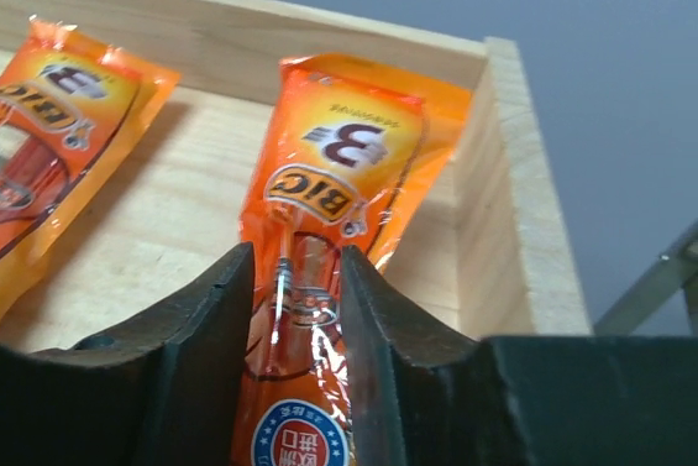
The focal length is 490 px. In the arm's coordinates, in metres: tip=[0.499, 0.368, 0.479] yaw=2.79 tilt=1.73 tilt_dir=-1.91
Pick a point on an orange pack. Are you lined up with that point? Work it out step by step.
Orange pack: at (1, 173)
Going straight down, the gripper lands at: (294, 255)
Gap right in the picture ≈ -0.104 m
Gap up in the picture ≈ 0.031 m
Picture right, in the arm's axes = (cos(yaw), sin(yaw)) = (cos(2.79), sin(2.79)) = (-0.939, 0.344)
Picture up, in the arm's axes = (-sin(yaw), cos(yaw)) = (-0.344, -0.939)
Move = gap right × picture right + gap up × picture up = -0.104 × (-0.939, 0.344) + 0.031 × (-0.344, -0.939) = (0.087, -0.065) m
Target = tip + move = (0.499, 0.368) + (0.087, -0.065) = (0.586, 0.303) m
Length of the move = √(0.087² + (-0.065)²) = 0.109 m
Lined up (within 0.02 m)? 0.109 ≥ 0.02, so no
